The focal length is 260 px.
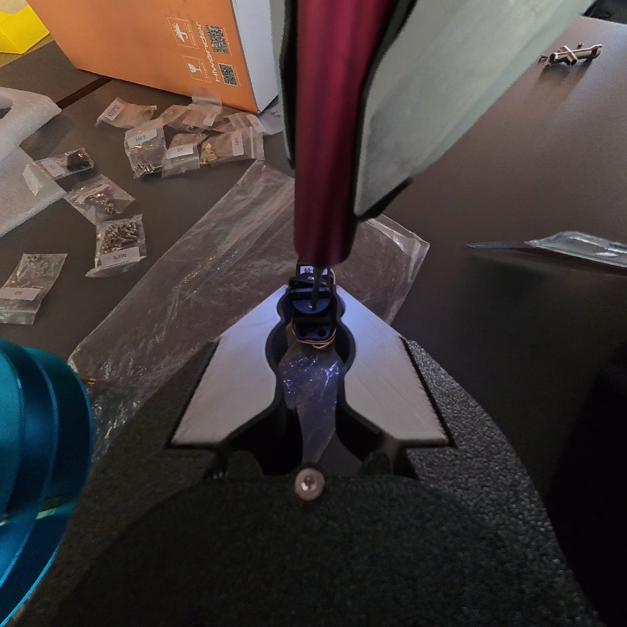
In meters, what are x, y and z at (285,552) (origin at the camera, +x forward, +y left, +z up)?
(0.043, 0.005, -0.039)

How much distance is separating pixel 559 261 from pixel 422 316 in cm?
10.6

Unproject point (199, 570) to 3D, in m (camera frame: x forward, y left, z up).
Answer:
(0.041, 0.018, -0.040)

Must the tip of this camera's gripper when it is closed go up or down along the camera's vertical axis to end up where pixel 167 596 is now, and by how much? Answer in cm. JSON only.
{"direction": "down", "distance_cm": 5.6}

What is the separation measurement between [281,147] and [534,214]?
0.221 m

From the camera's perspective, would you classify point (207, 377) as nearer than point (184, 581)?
No

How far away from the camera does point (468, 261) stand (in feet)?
0.615

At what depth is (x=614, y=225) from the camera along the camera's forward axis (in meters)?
0.191

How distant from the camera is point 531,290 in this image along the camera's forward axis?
6.90 inches

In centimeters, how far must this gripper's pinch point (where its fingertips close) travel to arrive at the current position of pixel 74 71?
46.6

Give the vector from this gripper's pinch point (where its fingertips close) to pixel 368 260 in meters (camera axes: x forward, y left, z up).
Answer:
(0.041, -0.040, 0.025)

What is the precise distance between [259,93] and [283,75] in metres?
0.264

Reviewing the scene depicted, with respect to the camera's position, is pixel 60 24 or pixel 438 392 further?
pixel 60 24

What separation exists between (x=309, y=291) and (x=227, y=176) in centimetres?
17.6

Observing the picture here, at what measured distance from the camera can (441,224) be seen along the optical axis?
0.662ft

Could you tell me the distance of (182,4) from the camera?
215 millimetres

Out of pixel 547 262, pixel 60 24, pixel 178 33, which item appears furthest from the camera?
pixel 60 24

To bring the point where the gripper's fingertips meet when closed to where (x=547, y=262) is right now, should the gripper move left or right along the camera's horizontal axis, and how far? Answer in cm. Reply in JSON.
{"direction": "right", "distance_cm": 16.3}

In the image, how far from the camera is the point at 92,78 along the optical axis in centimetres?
32.8

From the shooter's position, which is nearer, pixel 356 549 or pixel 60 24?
pixel 356 549

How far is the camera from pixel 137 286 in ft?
0.635

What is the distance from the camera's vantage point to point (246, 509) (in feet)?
0.157

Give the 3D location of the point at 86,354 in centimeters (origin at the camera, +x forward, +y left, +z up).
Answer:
(17.8, 15.4, -2.8)

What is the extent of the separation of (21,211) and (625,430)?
1.513ft

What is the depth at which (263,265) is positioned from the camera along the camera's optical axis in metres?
0.198

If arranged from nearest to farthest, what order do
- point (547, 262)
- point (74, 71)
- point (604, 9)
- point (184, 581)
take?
point (184, 581), point (547, 262), point (74, 71), point (604, 9)

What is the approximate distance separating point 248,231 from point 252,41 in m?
0.172
